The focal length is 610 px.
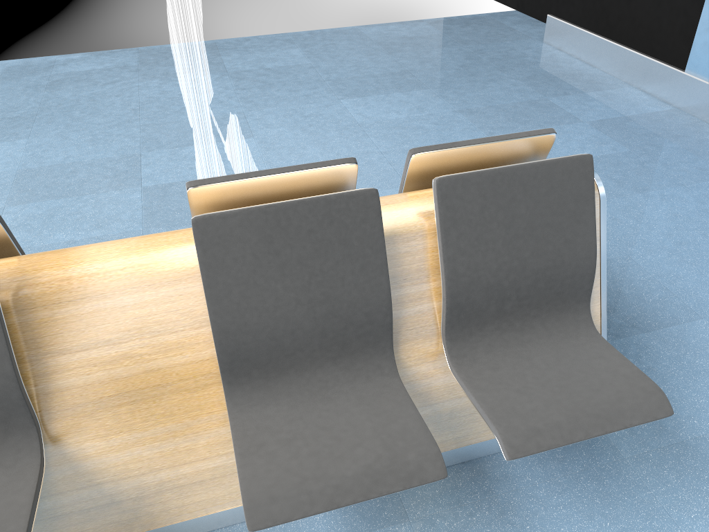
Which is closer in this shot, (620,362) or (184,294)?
(184,294)

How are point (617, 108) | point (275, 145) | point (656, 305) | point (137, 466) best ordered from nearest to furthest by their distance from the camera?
point (137, 466)
point (656, 305)
point (275, 145)
point (617, 108)

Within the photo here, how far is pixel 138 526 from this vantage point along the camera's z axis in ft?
5.71

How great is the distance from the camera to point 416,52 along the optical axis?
5.64m

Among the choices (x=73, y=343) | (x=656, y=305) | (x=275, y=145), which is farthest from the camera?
(x=275, y=145)

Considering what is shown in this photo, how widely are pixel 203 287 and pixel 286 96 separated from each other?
3497 mm

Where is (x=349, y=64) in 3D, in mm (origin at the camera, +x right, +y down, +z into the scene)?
(-40, -1768, 5398)

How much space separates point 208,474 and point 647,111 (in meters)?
3.99

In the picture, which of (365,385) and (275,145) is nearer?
(365,385)

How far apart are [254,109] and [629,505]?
3.66m

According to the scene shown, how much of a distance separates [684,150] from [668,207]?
2.62ft

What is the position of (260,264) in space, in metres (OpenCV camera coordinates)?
(-0.24, 0.00, 1.59)

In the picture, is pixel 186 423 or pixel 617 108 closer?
pixel 186 423

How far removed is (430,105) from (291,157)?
128cm

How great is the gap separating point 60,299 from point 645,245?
2.59 metres

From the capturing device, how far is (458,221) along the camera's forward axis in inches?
67.0

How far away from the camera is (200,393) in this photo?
1.70m

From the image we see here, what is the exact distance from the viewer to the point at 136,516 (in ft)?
5.69

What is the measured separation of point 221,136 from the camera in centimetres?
271

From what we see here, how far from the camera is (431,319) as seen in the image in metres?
1.83

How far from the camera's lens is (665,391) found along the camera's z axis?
87.0 inches

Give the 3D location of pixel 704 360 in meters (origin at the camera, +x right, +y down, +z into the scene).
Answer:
(1.33, 0.36, 2.33)

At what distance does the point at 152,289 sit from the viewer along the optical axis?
5.24 ft
